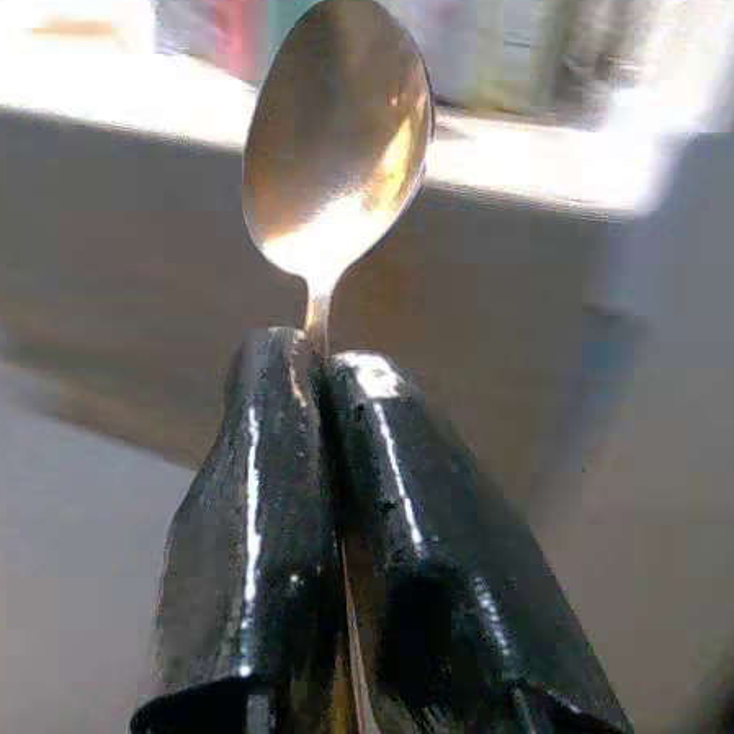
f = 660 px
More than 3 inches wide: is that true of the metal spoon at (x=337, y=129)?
no
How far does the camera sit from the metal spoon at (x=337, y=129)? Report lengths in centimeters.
around 12.6 centimeters
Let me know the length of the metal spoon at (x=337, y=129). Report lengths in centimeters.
around 5.5 centimeters
